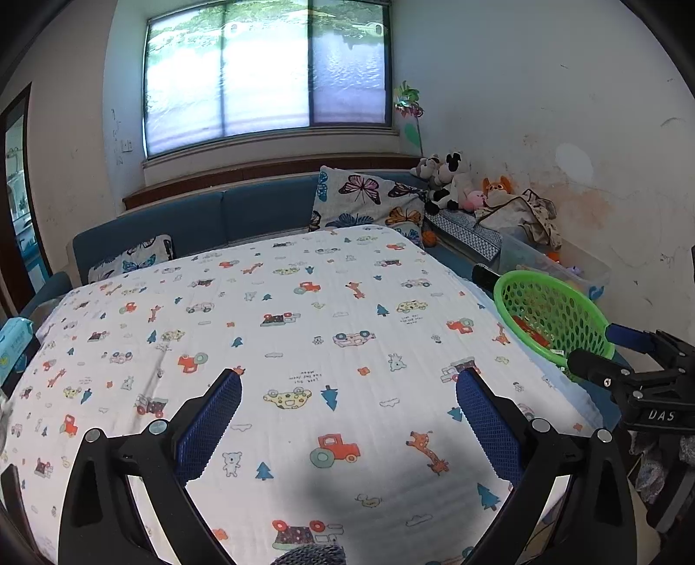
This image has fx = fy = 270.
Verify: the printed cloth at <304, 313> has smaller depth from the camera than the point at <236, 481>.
No.
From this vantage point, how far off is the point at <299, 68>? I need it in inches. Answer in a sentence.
Measured from the camera, the point at <299, 68> is 59 in away.
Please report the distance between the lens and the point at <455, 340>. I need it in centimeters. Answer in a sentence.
Seen from the camera, the point at <455, 340> lies at a depth of 33 cm.
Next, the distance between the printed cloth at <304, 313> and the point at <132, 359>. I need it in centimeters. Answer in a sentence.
A string stretched from the printed cloth at <304, 313> to the point at <132, 359> would measure 28 cm.
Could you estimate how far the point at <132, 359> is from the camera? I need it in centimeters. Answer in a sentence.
In camera coordinates, the point at <132, 359> has a depth of 30 cm.
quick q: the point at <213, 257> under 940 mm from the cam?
Yes.
